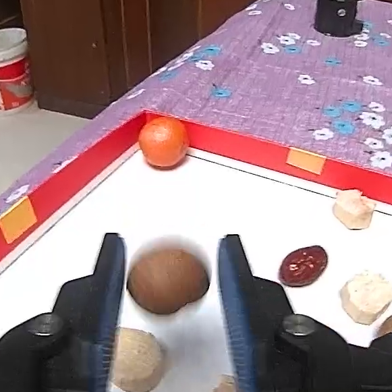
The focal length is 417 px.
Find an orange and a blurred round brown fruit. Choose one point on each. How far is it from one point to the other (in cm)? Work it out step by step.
Orange: pixel (164, 142), depth ≈ 27.9 cm
Blurred round brown fruit: pixel (168, 281), depth ≈ 11.2 cm
Difference in the image plane ≈ 4.1 cm
Depth difference = 27.9 - 11.2 = 16.7 cm
Straight-line distance = sqrt(difference in the image plane^2 + depth difference^2) = sqrt(4.1^2 + 16.7^2) = 17.2 cm
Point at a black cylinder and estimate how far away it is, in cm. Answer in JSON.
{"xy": [339, 13], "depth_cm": 51.0}
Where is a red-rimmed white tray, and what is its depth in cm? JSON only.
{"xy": [376, 181], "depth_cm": 24.7}
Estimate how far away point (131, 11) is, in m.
1.516
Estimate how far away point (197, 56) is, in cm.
43.7
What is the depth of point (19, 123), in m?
1.840
